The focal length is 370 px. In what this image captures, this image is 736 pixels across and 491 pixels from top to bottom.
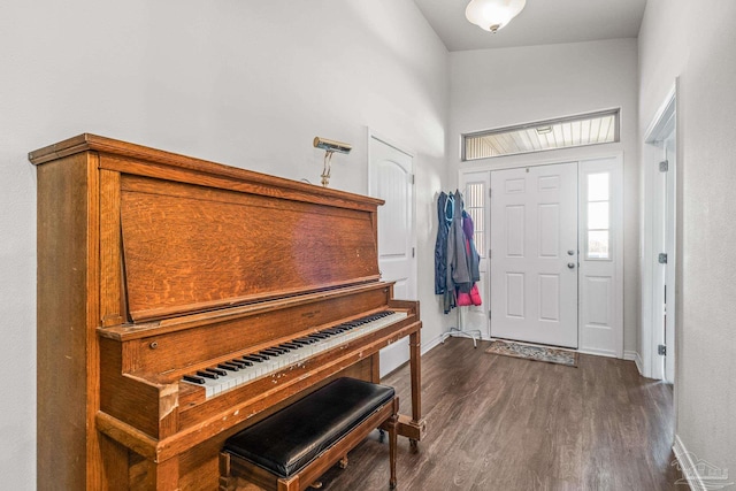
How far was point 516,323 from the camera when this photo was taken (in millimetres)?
4250

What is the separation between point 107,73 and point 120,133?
0.72 ft

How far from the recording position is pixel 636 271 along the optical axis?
361 centimetres

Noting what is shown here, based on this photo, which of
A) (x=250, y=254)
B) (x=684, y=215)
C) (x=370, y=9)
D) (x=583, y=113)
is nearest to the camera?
(x=250, y=254)

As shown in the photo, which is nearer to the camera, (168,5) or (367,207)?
(168,5)

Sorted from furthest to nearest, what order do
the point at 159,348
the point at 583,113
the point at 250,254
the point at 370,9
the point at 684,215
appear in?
1. the point at 583,113
2. the point at 370,9
3. the point at 684,215
4. the point at 250,254
5. the point at 159,348

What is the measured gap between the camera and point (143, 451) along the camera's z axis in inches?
34.4

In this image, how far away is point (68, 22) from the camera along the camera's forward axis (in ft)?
4.16

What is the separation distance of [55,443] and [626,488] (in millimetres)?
2318

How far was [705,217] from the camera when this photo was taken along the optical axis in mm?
1621

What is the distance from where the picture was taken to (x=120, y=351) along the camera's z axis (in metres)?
0.95

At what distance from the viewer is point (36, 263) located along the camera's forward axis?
1191 mm

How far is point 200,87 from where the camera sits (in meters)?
1.68

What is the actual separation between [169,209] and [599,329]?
4.15 metres

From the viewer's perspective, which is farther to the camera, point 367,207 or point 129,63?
point 367,207

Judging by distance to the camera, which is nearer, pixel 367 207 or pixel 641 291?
pixel 367 207

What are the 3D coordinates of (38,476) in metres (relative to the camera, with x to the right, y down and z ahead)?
(-1.06, 0.74, 1.18)

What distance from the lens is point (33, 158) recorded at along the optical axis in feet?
3.78

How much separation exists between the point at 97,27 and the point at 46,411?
4.35ft

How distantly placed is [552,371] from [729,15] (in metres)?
2.80

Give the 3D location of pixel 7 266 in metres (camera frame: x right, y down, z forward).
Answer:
(-1.12, 0.06, 1.14)

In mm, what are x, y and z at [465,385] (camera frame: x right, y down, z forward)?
(789, 1139, 2984)

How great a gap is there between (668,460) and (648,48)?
3056 mm
